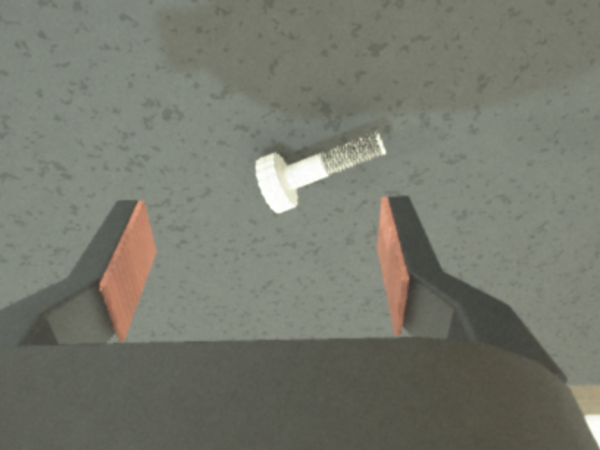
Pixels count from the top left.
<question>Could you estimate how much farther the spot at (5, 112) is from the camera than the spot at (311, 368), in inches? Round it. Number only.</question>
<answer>5</answer>
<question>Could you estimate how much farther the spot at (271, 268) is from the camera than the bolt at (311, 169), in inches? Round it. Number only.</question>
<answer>3</answer>
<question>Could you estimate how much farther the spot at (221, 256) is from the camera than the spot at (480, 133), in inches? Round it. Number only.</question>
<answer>2</answer>
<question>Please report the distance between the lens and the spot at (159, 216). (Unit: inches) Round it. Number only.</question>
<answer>9</answer>
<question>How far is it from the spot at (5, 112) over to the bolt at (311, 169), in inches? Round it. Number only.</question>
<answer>5</answer>
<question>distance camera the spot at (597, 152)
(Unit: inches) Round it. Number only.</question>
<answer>9</answer>
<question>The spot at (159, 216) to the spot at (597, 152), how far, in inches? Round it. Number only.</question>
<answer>8</answer>
